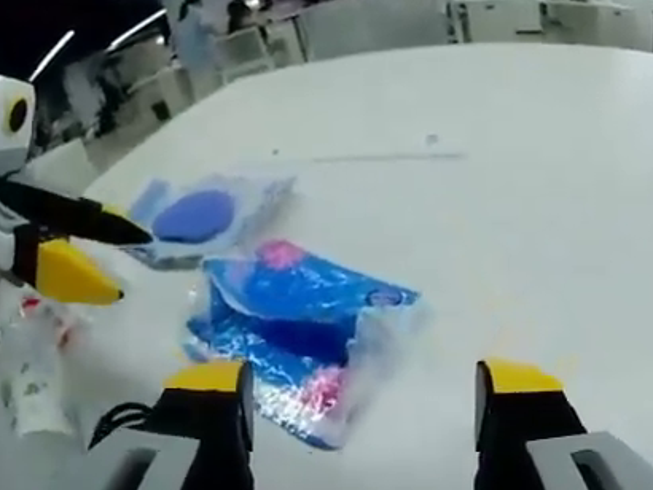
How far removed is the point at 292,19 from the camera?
2826mm

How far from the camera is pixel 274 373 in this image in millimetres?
183

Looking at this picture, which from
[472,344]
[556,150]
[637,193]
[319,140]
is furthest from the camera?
[319,140]

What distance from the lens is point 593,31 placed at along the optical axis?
1777mm

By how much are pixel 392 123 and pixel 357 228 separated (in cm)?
20.2

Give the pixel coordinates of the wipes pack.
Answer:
(203, 218)

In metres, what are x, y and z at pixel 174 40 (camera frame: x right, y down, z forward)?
(-1.736, -2.181, 2.929)

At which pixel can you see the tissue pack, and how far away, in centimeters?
(298, 326), 17.7 centimeters

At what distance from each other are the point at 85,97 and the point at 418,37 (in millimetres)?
4955

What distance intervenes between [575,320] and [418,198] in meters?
0.164

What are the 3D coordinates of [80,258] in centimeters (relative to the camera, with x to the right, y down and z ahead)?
(-12.1, 1.0, 13.3)

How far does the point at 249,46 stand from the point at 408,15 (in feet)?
6.712

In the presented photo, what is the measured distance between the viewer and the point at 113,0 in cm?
339.6

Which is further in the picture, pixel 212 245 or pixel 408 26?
pixel 408 26

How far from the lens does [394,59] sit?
0.692 m

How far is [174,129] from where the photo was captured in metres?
0.723

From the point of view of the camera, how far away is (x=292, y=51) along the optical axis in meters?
3.123

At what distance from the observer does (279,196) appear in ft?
0.996

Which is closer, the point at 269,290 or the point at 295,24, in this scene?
the point at 269,290
